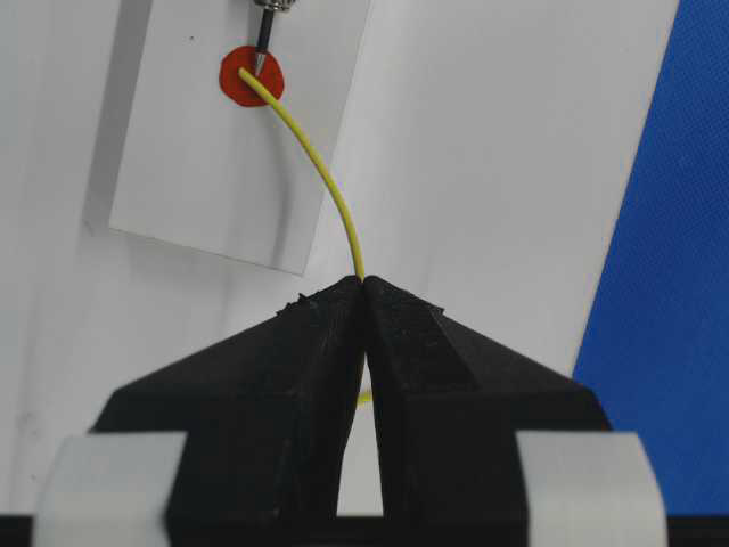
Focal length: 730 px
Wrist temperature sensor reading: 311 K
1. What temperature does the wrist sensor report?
311 K
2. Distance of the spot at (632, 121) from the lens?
~22.1 cm.
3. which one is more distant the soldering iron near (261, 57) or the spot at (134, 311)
The spot at (134, 311).
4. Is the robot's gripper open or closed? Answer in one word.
Closed
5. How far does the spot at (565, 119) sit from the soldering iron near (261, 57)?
~9.3 cm.
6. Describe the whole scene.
A black gripper holds a thin yellow wire-like strand that curves up to a red round spot on a pale rectangular card or plate. A dark pointed metal tip also touches the red spot from above. The pale plate lies on a larger whitish surface, with a textured blue area along the right side.
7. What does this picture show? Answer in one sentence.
A robot gripper is holding a thin yellow strand with its end at a red spot on a pale plate, next to a pointed metal tip.
